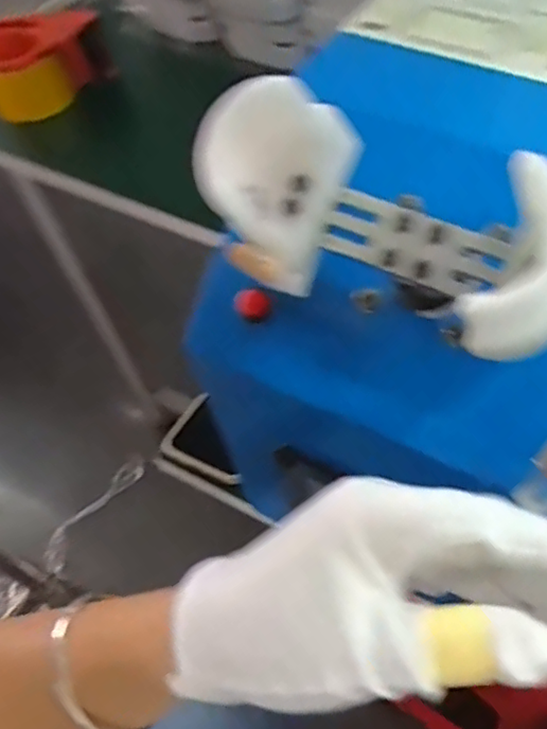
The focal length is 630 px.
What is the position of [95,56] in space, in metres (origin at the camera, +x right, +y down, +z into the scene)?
(-0.229, -0.401, 0.953)

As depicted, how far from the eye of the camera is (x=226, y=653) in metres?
0.185

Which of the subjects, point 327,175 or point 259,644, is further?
point 327,175

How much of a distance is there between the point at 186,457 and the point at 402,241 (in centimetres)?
34.3

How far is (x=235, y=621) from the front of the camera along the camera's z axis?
0.616 ft

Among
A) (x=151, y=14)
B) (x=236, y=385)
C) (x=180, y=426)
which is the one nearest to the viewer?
(x=236, y=385)

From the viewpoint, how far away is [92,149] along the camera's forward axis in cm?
99.5

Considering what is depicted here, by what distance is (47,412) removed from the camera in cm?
166.6

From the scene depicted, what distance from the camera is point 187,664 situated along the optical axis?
7.45 inches

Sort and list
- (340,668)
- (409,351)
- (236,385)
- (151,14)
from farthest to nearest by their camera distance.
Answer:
(151,14), (236,385), (409,351), (340,668)

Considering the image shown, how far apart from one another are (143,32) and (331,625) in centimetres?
101.9

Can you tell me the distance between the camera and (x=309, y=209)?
0.277m

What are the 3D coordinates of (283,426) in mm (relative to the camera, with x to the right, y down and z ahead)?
(6, 35, 344)

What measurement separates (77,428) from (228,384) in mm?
1424

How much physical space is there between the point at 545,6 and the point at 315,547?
13.16 inches

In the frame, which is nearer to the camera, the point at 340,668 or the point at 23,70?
the point at 340,668

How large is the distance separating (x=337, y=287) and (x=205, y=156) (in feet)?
0.312

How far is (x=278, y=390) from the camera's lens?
0.339 meters

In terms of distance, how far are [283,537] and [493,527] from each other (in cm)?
6.4

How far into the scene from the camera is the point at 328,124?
260 mm

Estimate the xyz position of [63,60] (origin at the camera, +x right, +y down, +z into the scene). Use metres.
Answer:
(-0.257, -0.373, 0.904)

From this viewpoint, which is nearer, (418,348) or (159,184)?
(418,348)

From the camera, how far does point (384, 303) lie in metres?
0.303
